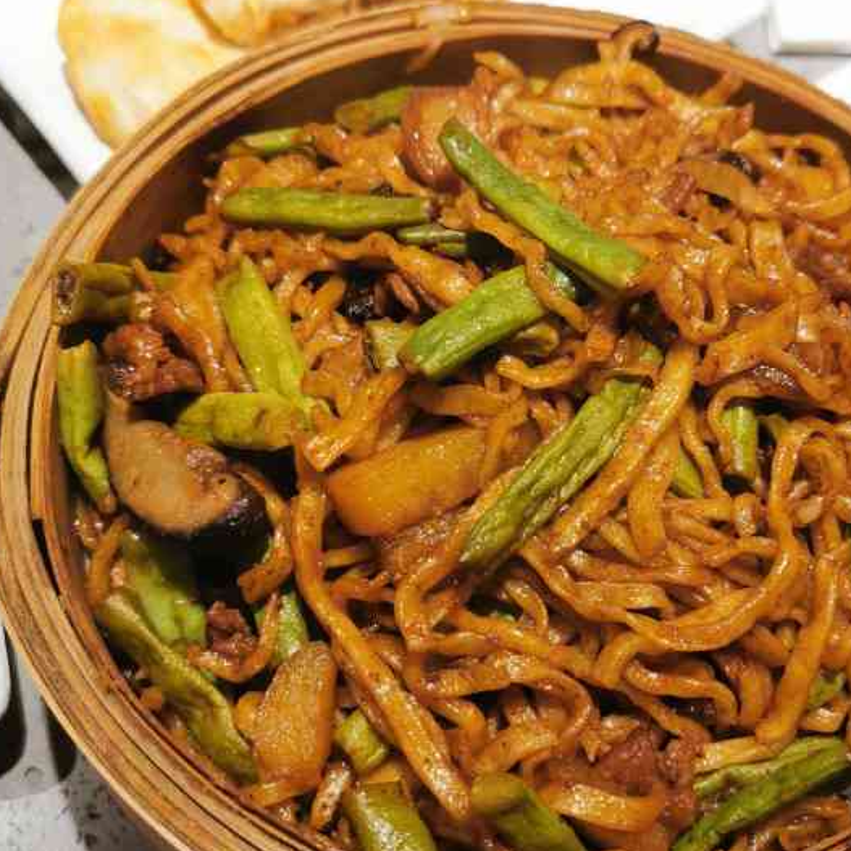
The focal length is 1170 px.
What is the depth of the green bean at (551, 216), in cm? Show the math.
Endpoints: (440, 140), (640, 285)
Actual size: about 5.9 cm
Apparent size = sqrt((640 - 440)^2 + (285 - 140)^2) = 247 px
Distance = focal length * actual size / apparent size = 1170 * 5.9 / 247 = 27.9 cm
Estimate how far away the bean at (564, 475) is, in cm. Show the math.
Endpoints: (458, 564), (645, 389)
Actual size: about 5.4 cm
Apparent size = sqrt((645 - 458)^2 + (564 - 389)^2) = 256 px
Distance = focal length * actual size / apparent size = 1170 * 5.4 / 256 = 24.7 cm
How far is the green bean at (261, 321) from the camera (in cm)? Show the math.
Endpoints: (235, 262), (296, 404)
Actual size: about 3.5 cm
Apparent size = sqrt((296 - 235)^2 + (404 - 262)^2) = 155 px
Distance = focal length * actual size / apparent size = 1170 * 3.5 / 155 = 26.4 cm
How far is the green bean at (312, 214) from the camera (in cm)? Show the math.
Endpoints: (221, 203), (429, 220)
Actual size: about 5.0 cm
Apparent size = sqrt((429 - 221)^2 + (220 - 203)^2) = 209 px
Distance = focal length * actual size / apparent size = 1170 * 5.0 / 209 = 28.0 cm
